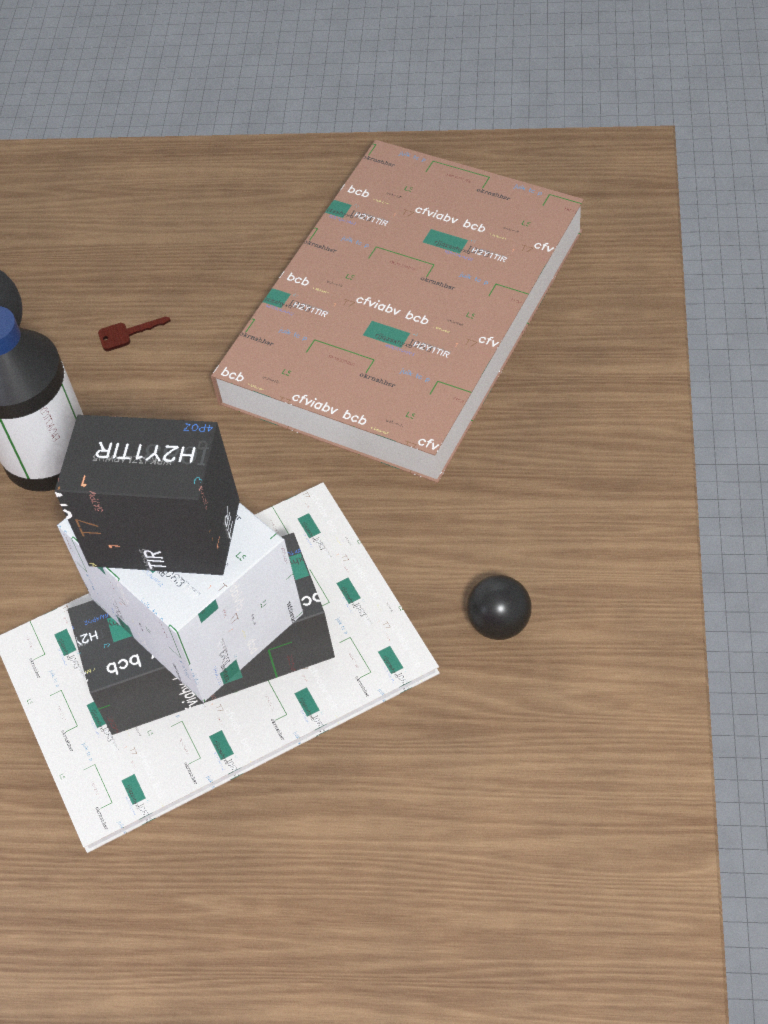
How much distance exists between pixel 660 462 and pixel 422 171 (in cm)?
29.6

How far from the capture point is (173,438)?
780 mm

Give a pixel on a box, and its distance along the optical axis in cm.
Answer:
(149, 494), 76.2 cm

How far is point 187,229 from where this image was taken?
1.170 m

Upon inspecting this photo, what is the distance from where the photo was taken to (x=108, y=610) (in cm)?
89.7

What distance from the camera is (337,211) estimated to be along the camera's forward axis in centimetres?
112.3

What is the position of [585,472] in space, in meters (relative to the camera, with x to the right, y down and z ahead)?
(0.133, -0.026, 1.013)

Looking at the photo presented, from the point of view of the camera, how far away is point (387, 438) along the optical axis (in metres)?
1.003

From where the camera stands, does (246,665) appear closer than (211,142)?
Yes

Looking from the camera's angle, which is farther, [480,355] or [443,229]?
[443,229]

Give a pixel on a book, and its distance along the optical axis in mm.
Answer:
(401, 308), 1065 mm

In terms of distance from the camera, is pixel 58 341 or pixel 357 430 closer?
pixel 357 430

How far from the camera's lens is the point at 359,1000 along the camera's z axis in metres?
0.831

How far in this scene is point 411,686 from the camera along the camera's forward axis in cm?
93.4

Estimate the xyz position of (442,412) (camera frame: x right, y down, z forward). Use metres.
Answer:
(0.038, -0.065, 1.011)

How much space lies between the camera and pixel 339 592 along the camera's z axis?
3.171 feet

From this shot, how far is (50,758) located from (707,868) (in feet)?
1.274

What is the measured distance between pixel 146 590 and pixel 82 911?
0.652ft

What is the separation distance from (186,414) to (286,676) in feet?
0.748
